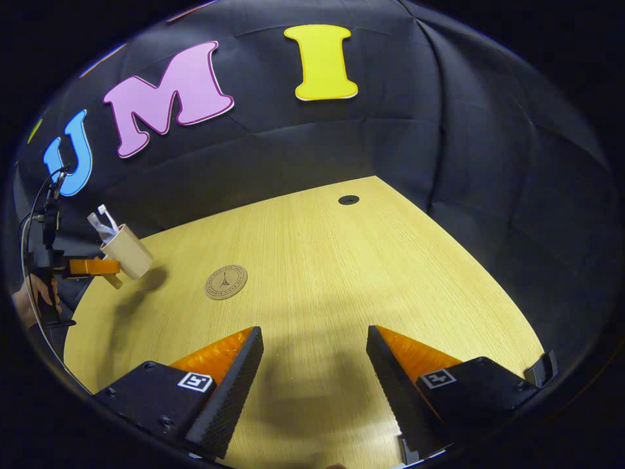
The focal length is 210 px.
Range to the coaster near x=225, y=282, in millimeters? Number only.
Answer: 324
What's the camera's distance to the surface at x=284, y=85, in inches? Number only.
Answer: 14.9
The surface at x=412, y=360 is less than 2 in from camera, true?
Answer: no
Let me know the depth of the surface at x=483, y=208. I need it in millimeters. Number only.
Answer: 415
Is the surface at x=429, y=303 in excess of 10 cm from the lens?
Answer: yes
